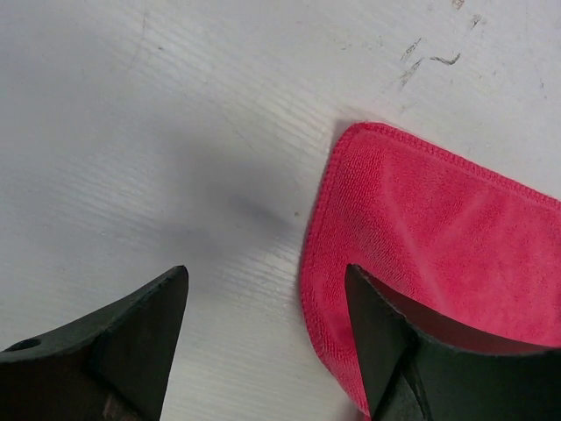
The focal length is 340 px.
the pink towel @ (457,236) lateral offset from the jaws: Right by 11 centimetres
approach-axis distance from the gripper tips to the pink towel @ (457,236): 4 centimetres
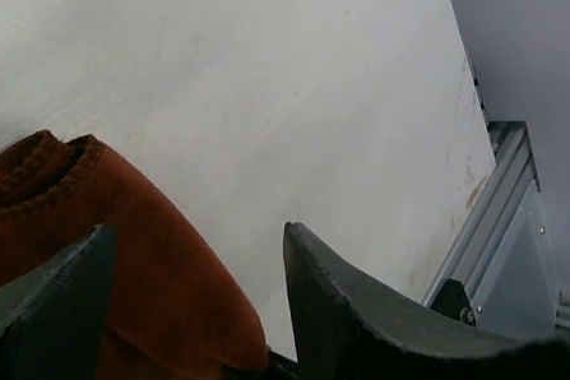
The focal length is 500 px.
the rust-brown towel @ (184,321) lateral offset from the jaws: Left by 1 centimetre
